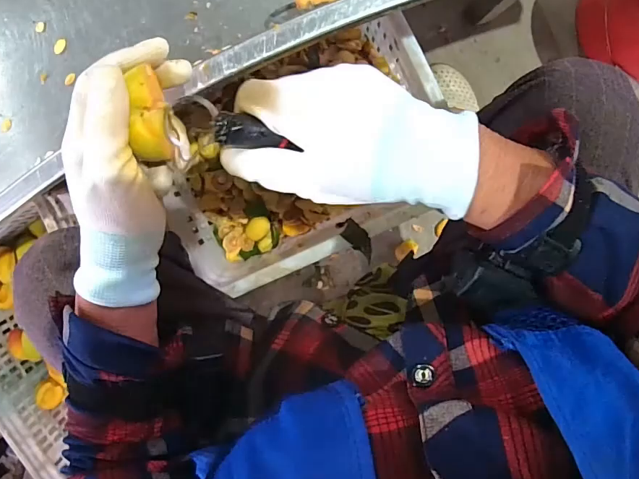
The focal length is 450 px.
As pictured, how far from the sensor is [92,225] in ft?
0.75

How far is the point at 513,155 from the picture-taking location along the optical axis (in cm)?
23.4

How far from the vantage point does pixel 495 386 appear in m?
0.22

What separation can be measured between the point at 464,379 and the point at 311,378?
13.0 cm

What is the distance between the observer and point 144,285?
0.886 ft

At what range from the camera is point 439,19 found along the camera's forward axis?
0.69m

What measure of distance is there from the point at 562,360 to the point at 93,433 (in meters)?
0.30

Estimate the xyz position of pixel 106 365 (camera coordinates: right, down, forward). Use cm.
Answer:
(-13.5, 7.9, 25.0)

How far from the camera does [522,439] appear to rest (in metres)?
0.18

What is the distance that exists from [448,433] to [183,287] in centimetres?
28.8

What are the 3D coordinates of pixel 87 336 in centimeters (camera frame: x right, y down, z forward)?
(-14.6, 6.1, 24.9)

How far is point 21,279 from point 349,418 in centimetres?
28.1

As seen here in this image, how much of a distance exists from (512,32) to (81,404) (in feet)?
2.71

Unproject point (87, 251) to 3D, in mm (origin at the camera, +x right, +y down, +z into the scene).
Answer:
(-141, 6, 243)

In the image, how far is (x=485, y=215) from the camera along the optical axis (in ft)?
0.77

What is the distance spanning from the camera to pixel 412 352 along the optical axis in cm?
25.6

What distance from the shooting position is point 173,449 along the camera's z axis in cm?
31.4
